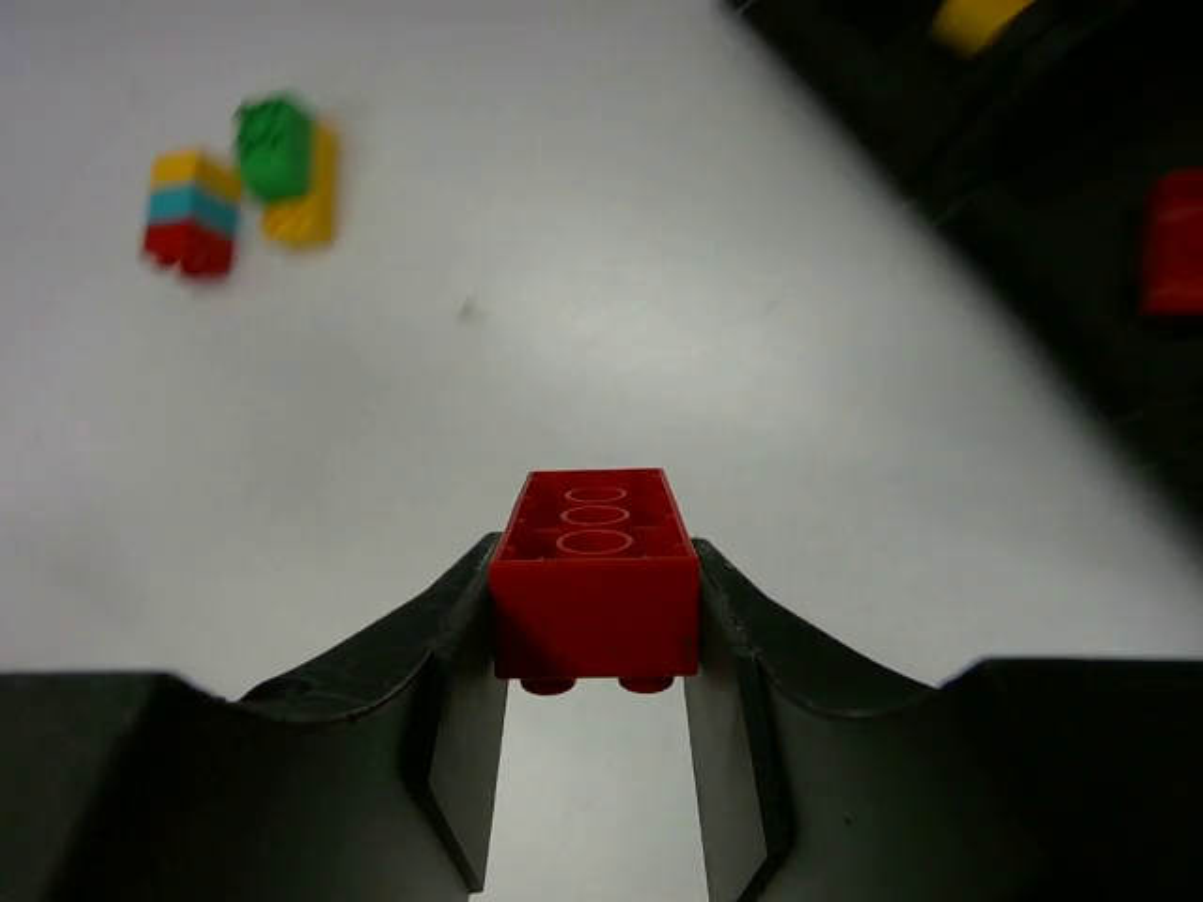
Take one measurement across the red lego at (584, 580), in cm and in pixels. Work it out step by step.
Real span ≈ 3.3 cm
Opposite edges: (487, 580), (700, 580)
Span in the image = 700 − 487 = 213 px
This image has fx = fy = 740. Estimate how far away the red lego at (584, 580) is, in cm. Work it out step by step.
Depth = focal length × real span ÷ span in the image = 740 × 3.3 ÷ 213 = 11.5 cm
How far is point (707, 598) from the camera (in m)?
0.11
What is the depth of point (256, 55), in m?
0.43
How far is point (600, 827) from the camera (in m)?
0.30
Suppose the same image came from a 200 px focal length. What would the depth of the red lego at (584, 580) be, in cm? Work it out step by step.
Depth = focal length × real span ÷ span in the image = 200 × 3.3 ÷ 213 = 3.1 cm
